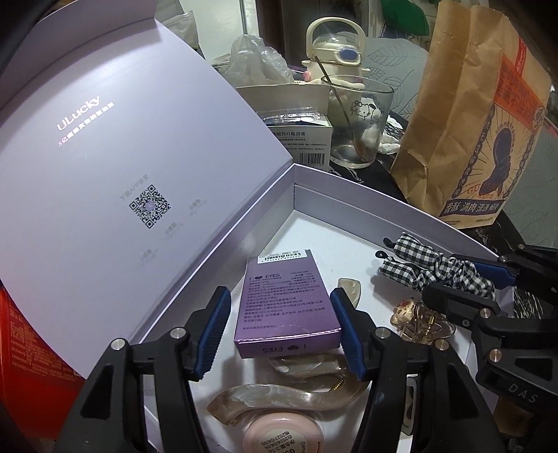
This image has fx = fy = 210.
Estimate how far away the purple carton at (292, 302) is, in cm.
11.2
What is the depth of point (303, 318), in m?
0.097
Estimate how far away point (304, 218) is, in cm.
20.5
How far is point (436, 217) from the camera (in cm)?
16.3
